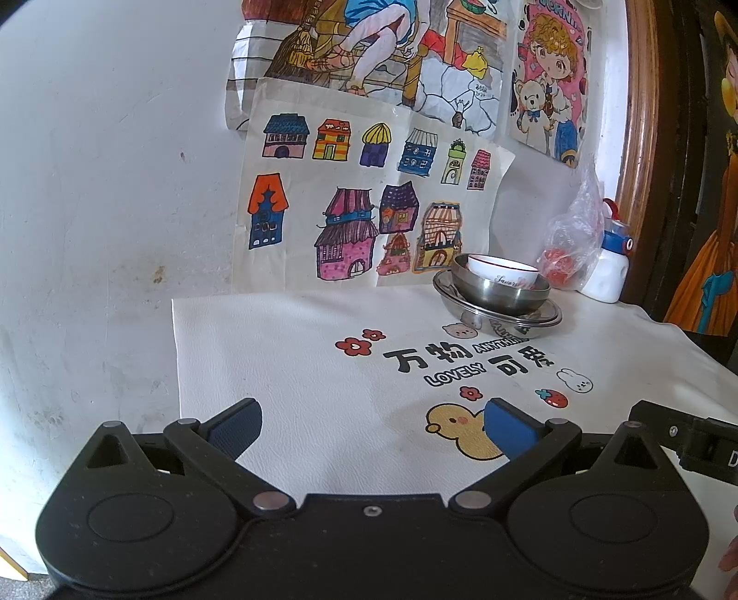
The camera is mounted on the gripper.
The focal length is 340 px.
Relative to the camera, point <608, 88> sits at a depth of 52 cm.
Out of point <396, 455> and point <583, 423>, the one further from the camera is point <583, 423>.
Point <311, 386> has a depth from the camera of 25 cm.
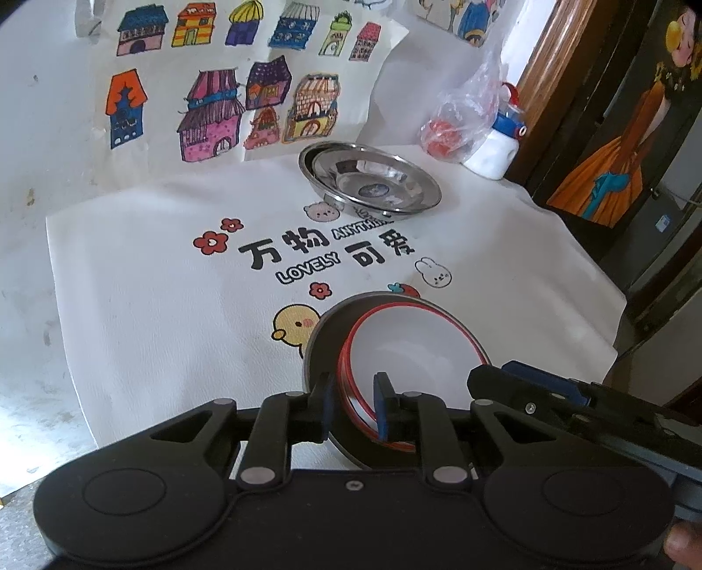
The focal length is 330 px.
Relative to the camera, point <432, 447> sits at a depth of 7 cm.
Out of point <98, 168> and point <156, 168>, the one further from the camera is point <156, 168>.
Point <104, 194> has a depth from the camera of 26 cm.
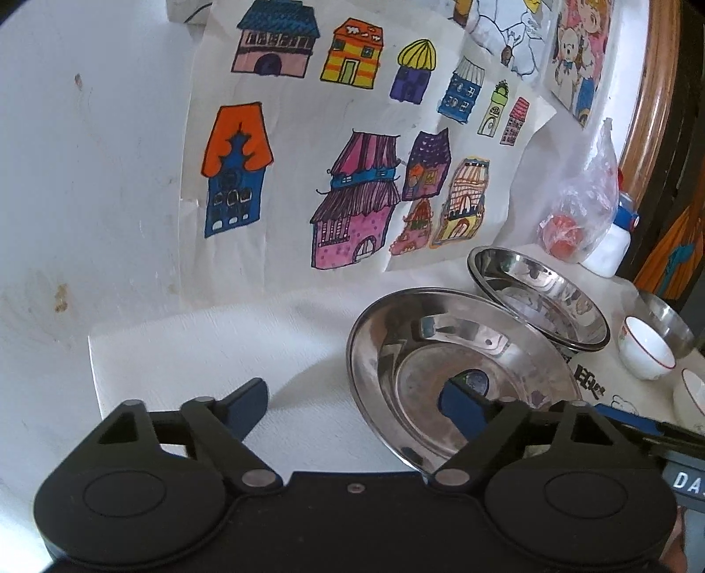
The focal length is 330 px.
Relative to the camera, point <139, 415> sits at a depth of 8 cm.
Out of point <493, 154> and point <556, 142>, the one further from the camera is point <556, 142>.
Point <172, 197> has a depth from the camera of 16 cm.
